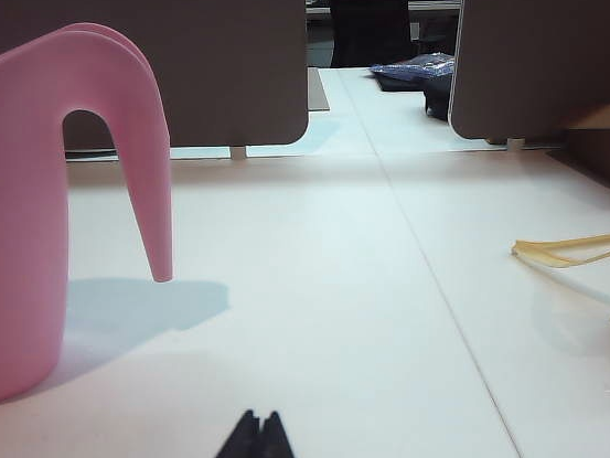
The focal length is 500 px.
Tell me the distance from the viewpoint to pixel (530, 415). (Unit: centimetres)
30.6cm

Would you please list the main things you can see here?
Watering can, white desks, dark partitions, yellowish strip, gripper tips

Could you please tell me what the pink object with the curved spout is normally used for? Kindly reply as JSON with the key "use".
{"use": "watering plants"}

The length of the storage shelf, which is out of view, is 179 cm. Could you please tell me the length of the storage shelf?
179 cm

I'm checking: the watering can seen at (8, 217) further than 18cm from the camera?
Yes

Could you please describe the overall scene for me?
This looks like an office workspace with white desktops separated by dark partitions. A pink watering can stands on the left and a thin yellowish strip lies on the right, while the dark tips of a gripper show at the bottom. Some dark items and crinkled plastic can be seen on the desk beyond the partitions.

